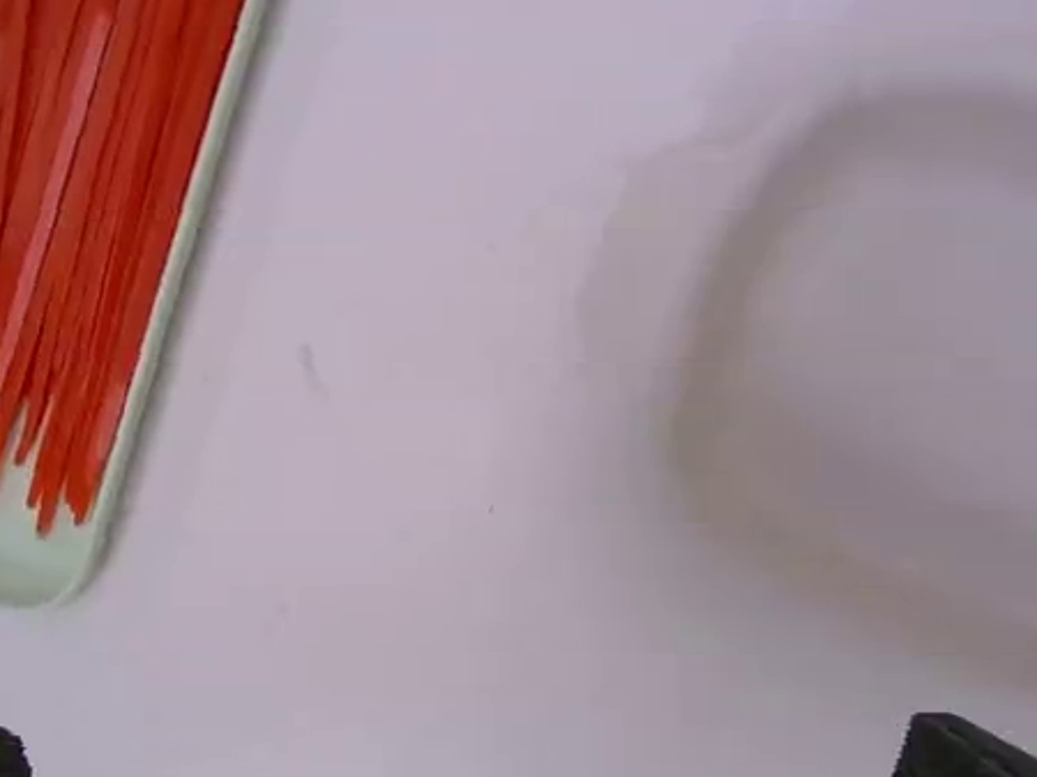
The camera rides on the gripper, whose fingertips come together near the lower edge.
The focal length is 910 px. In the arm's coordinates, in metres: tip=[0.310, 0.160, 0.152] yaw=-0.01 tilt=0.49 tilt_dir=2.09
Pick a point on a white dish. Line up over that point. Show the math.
White dish: at (964, 388)
Going straight down, the gripper lands at: (626, 534)
Error right in the picture ≈ 0.093 m
Error up in the picture ≈ 0.043 m
Picture right, in the arm's axes = (cos(yaw), sin(yaw)) = (cos(-0.01), sin(-0.01)) = (1.000, -0.010)
Picture up, in the arm's axes = (-sin(yaw), cos(yaw)) = (0.010, 1.000)
Move = error right × picture right + error up × picture up = 0.093 × (1.000, -0.010) + 0.043 × (0.010, 1.000) = (0.093, 0.042) m
Goal = tip + move = (0.310, 0.160) + (0.093, 0.042) = (0.403, 0.202) m
Distance to move = √(0.093² + 0.042²) = 0.102 m
Lined up already (within 0.02 m)? 0.102 ≥ 0.02, so no
